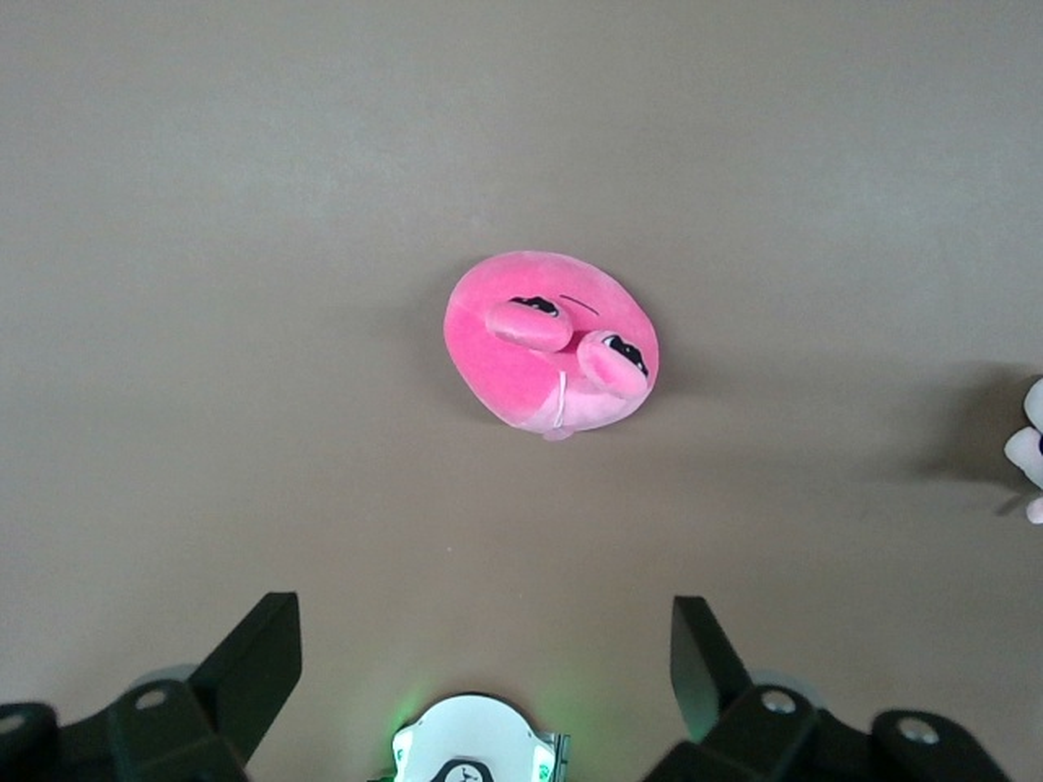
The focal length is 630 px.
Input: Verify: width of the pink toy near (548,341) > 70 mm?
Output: Yes.
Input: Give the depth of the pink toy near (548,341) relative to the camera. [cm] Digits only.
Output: 43.6
